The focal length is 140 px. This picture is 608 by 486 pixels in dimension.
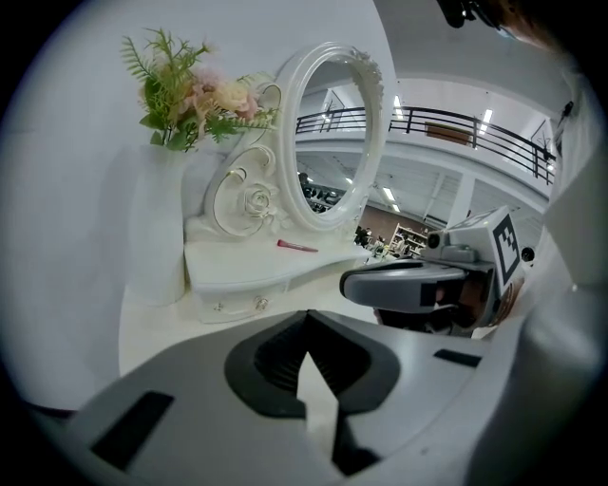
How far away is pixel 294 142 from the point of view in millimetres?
267

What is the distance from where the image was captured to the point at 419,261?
0.436 ft

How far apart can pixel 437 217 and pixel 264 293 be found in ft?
18.34

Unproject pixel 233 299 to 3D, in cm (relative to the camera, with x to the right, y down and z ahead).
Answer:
(-10.4, 8.3, 18.8)

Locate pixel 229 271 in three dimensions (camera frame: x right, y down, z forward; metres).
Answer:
(-0.107, 0.042, 0.188)

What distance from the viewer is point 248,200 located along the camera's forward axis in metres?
0.26

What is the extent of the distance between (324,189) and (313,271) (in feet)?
11.73

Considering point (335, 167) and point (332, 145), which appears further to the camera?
point (335, 167)

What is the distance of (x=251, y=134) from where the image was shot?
21.7 centimetres

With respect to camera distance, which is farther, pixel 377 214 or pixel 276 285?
pixel 377 214

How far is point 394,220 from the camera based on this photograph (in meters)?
3.95

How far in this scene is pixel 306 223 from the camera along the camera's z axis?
407 mm

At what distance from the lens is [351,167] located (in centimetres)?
355.0

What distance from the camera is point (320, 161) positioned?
3.71 meters

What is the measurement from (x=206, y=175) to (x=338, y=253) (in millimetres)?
423

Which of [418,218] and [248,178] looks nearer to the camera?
[248,178]

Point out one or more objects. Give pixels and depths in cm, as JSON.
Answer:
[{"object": "drawer", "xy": [237, 303], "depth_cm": 19.6}]

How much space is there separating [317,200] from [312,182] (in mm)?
584
